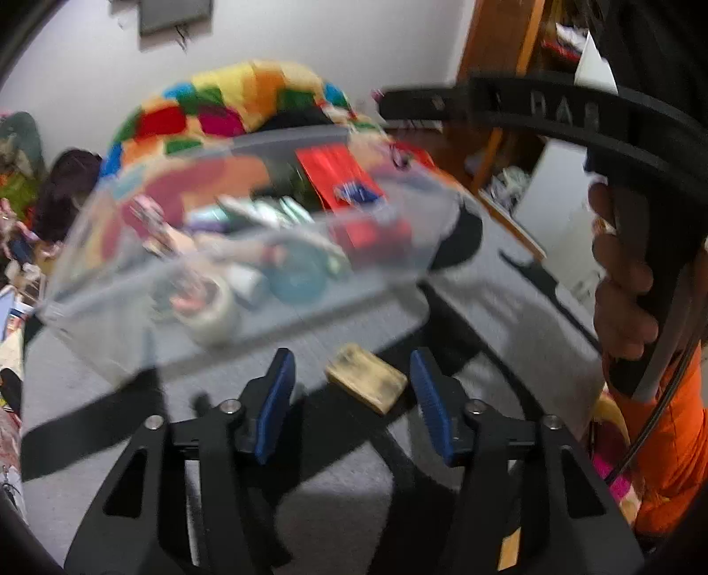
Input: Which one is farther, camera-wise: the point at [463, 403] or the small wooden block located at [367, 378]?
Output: The small wooden block located at [367, 378]
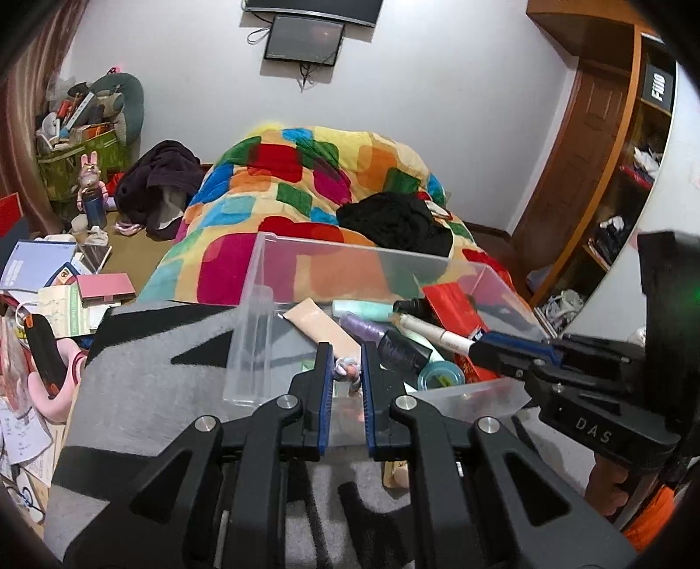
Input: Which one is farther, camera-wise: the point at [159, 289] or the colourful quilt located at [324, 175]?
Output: The colourful quilt located at [324, 175]
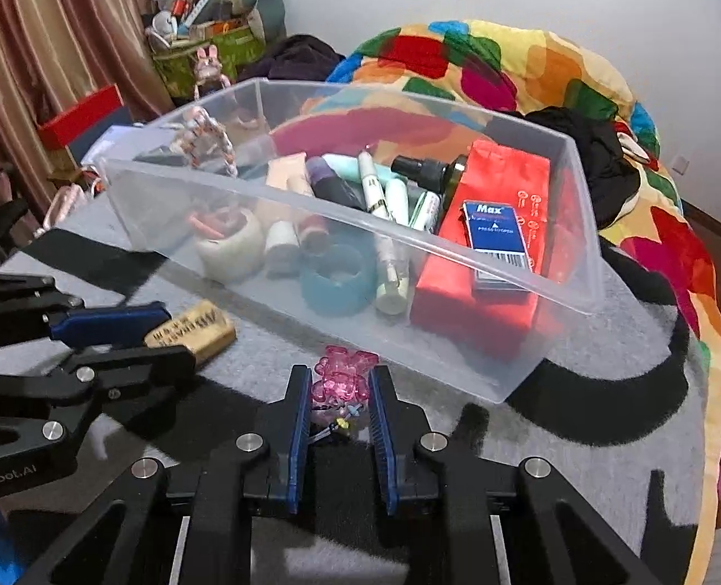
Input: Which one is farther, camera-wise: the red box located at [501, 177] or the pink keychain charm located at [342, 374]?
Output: The red box
